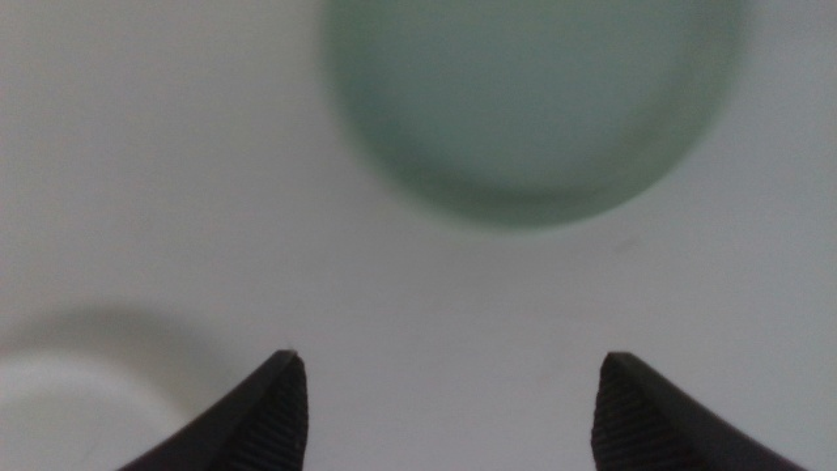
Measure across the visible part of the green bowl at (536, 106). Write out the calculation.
Physical size ≈ 17.8 cm
Edges: (341, 114), (714, 114)
Size in pixels = 714 - 341 = 373 px
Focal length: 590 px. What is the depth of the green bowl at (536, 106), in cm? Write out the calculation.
Depth = focal length · physical size / size in pixels = 590 · 17.8 / 373 = 28.2 cm
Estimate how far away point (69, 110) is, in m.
0.30
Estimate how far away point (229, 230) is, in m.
0.29
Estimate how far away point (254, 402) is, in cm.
9.1
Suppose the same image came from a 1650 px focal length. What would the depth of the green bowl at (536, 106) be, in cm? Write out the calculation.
Depth = focal length · physical size / size in pixels = 1650 · 17.8 / 373 = 78.7 cm
